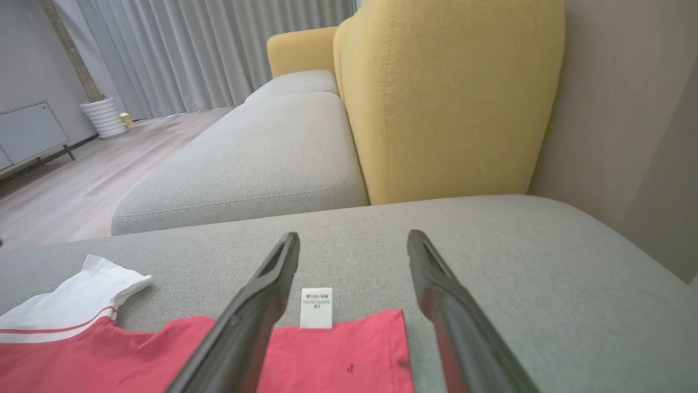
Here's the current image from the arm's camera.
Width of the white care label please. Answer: About 0.026 m, judging by the image.
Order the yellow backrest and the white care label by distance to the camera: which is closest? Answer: The white care label is closer to the camera.
